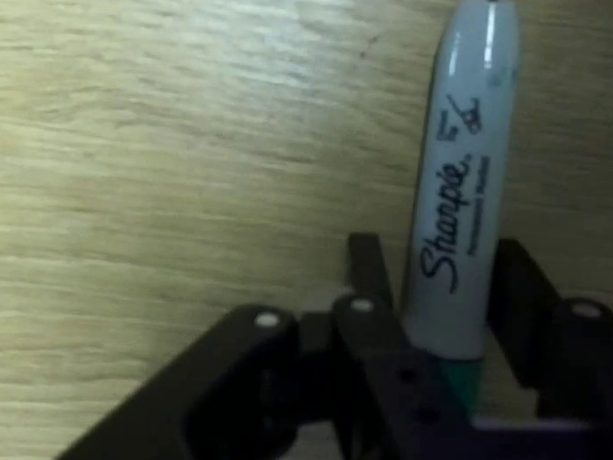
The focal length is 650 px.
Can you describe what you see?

A pale Sharpie permanent marker with a teal-green end lies on a light wood-grain surface, between the black fingers of my gripper.

From this vantage point, how far off is the pale grey Sharpie marker seen at (463, 165)?

0.153 metres.

How far off is the spot at (88, 280) from whoever took this picture?

0.180 metres.

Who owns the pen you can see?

Can't tell from the photo.

From the camera, how far is the spot at (426, 83)?

0.169 metres.

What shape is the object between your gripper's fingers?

Long and roughly cylindrical.

